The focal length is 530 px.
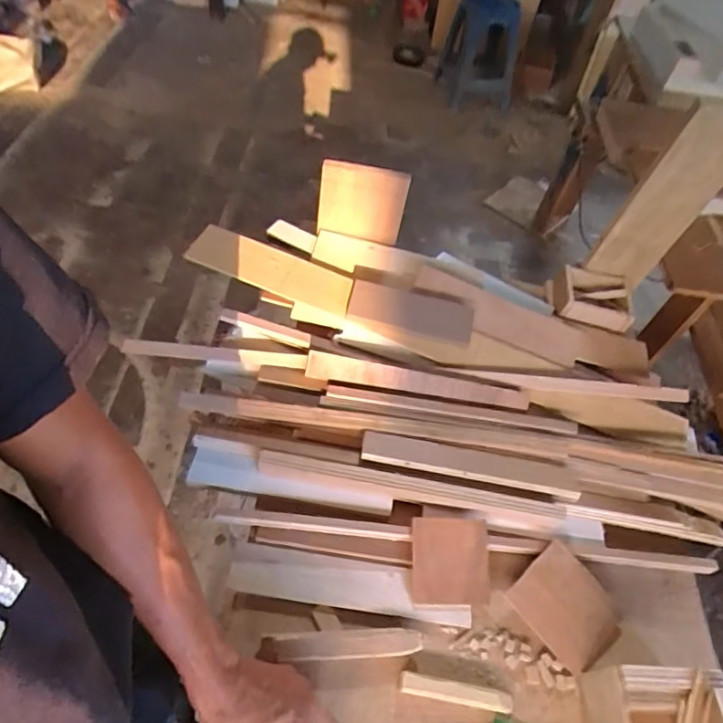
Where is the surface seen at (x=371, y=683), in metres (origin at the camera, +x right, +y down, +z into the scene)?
(0.009, 0.313, 0.514)

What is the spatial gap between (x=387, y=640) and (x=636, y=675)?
0.752ft

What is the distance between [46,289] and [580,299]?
70.7cm

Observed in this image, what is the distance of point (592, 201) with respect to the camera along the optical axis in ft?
5.602

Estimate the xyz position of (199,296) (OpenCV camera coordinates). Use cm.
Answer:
(-51.4, -20.7, 167.8)

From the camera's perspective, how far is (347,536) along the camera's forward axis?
582 millimetres

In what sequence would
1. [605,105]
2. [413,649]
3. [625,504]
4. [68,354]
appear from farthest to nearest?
1. [605,105]
2. [625,504]
3. [413,649]
4. [68,354]

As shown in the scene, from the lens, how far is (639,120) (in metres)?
0.982

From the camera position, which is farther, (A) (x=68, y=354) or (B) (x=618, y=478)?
(B) (x=618, y=478)

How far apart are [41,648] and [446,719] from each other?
1.306ft

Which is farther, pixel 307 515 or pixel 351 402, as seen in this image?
pixel 351 402

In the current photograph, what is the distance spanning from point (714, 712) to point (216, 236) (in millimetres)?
784

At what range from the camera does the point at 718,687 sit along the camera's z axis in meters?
0.474

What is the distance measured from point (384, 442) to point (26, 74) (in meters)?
2.566

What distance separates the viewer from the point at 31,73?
2277 mm

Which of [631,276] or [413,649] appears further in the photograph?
[631,276]

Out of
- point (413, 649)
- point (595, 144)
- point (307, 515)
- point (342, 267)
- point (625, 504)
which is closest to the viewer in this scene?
point (413, 649)

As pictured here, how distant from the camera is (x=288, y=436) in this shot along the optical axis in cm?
64.9

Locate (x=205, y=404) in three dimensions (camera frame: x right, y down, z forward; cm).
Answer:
(-19.0, 5.3, 64.5)

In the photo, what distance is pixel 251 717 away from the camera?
42.9 cm

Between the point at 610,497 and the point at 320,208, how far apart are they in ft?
1.836

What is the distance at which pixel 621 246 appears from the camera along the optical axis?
75.3 cm

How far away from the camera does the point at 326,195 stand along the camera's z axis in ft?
2.541
